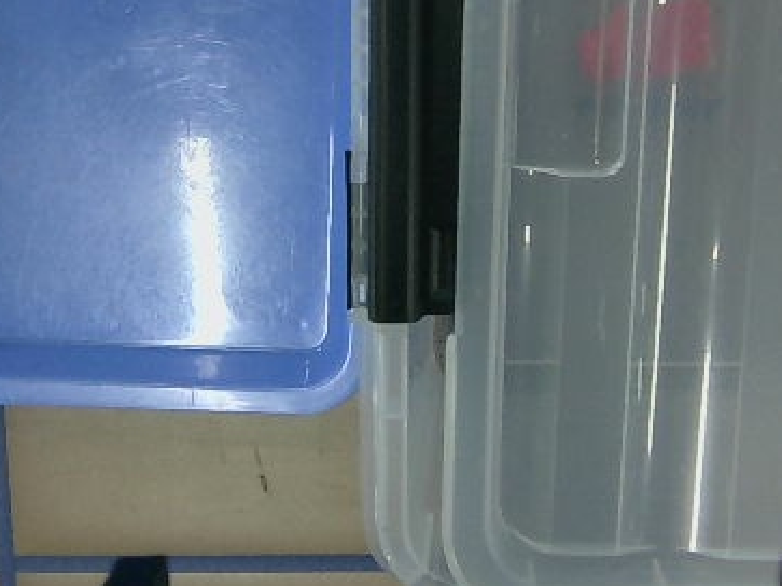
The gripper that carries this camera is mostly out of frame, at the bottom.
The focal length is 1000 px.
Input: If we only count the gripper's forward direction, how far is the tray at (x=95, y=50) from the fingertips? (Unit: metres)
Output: Counting only the direction the gripper points, the tray at (x=95, y=50) is ahead of the jaw tips by 0.336m.
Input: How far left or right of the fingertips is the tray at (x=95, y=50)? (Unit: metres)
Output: Relative to the jaws, the side-to-side position of the tray at (x=95, y=50) is 0.163m to the left.
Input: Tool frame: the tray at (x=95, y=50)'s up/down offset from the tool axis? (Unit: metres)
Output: The up/down move of the end effector in its own frame that lines it up with the tray at (x=95, y=50) is 0.099m up.
